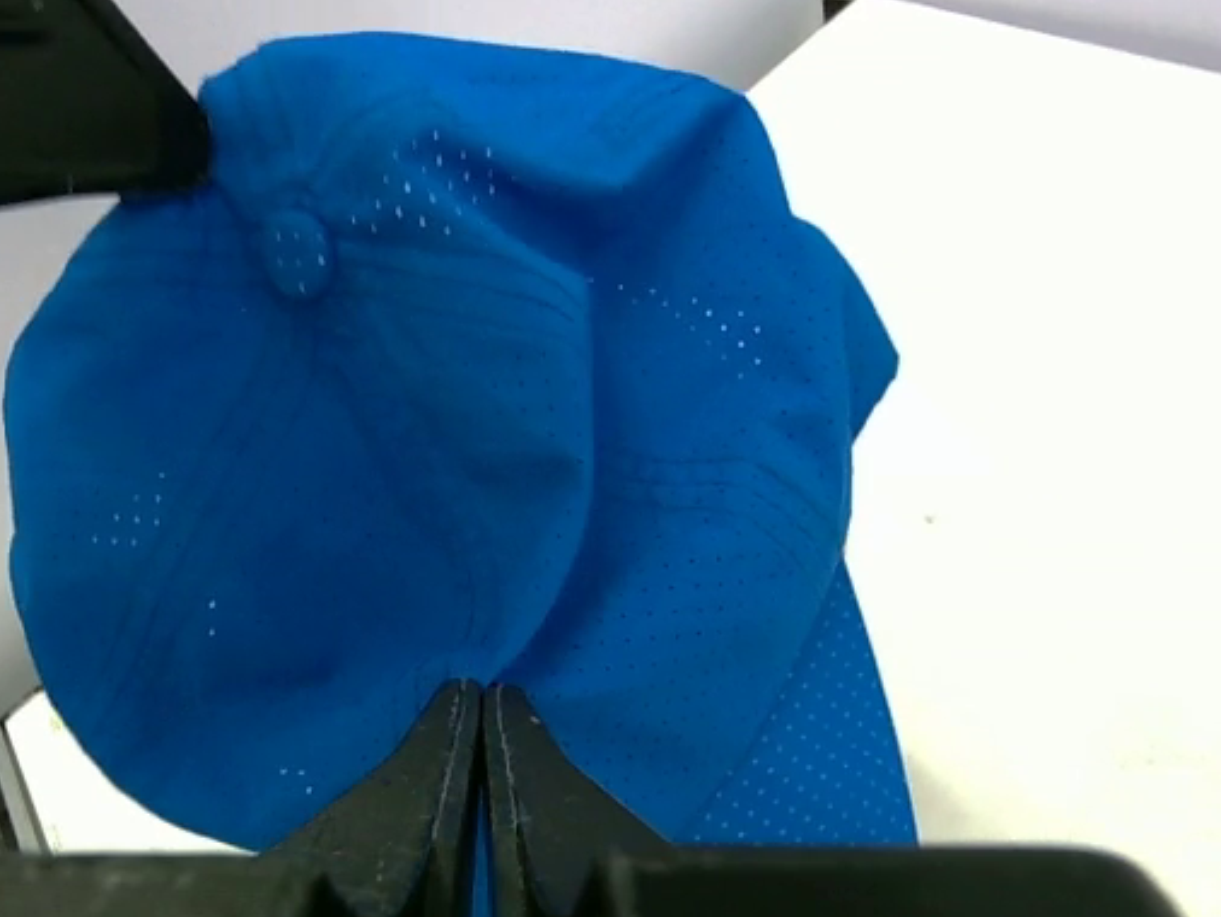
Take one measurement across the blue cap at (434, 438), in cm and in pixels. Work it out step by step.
True size ≈ 15.4 cm
Endpoints: (8, 442), (853, 436)
Size in the image = √((853 - 8)² + (442 - 436)²) = 845 px
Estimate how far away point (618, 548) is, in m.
0.160
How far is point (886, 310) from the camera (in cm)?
46.7
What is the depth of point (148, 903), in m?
0.033
